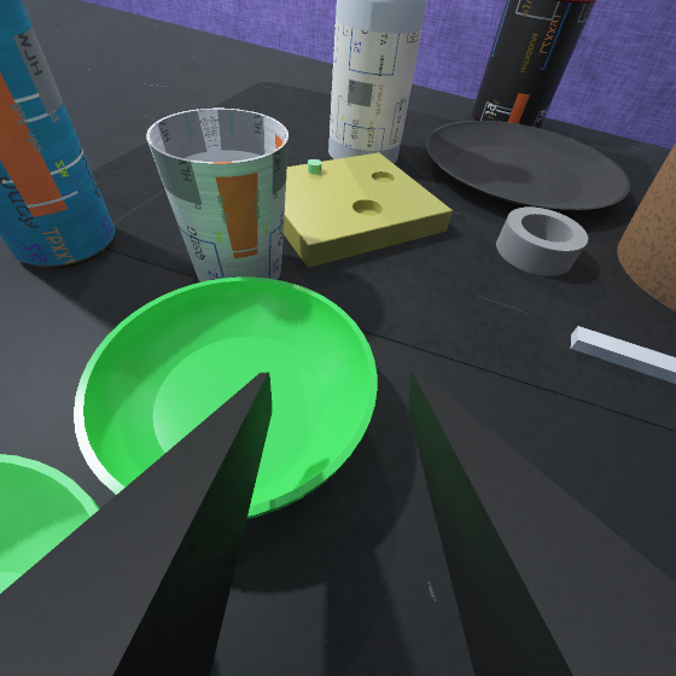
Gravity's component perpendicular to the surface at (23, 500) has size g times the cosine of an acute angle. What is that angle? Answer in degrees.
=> about 55 deg
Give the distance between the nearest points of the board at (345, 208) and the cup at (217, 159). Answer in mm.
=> about 12 millimetres
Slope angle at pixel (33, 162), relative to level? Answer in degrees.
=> about 90 deg
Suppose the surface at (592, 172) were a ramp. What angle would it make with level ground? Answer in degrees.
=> about 21 deg
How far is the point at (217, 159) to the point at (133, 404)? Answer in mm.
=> about 131 millimetres
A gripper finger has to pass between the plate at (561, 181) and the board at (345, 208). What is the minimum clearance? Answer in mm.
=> about 33 millimetres
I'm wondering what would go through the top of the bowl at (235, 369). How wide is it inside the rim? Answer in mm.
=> about 101 millimetres
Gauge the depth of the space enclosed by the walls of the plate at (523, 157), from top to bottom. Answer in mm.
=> about 12 millimetres
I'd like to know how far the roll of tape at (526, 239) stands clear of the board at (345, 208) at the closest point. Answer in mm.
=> about 34 millimetres
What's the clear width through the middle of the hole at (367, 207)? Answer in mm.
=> about 20 millimetres
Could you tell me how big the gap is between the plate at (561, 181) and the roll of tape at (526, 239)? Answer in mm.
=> about 10 millimetres
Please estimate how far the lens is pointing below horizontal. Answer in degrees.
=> about 48 deg
